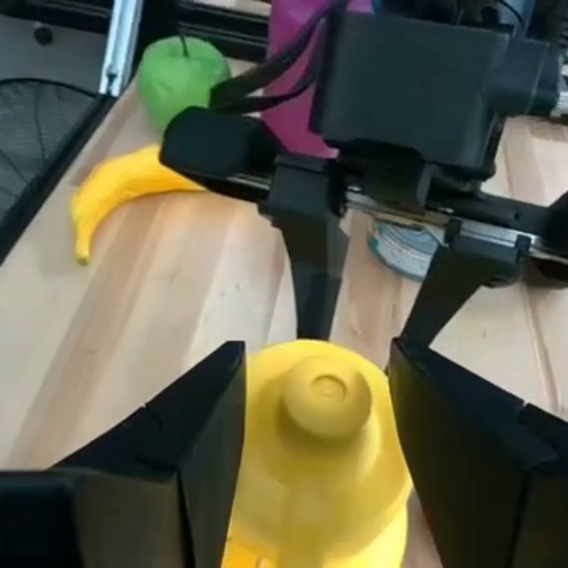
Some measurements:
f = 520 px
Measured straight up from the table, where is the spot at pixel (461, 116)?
8.5 inches
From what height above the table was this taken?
11.1 inches
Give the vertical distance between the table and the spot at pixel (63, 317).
0.0 inches
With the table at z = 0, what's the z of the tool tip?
7.4 inches
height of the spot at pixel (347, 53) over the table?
8.6 inches
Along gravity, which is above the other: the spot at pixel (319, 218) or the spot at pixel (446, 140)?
The spot at pixel (446, 140)
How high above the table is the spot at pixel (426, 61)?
8.8 inches
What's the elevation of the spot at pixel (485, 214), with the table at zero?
6.4 inches
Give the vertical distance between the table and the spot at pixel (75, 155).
0.0 inches
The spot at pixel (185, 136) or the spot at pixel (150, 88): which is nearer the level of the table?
The spot at pixel (150, 88)
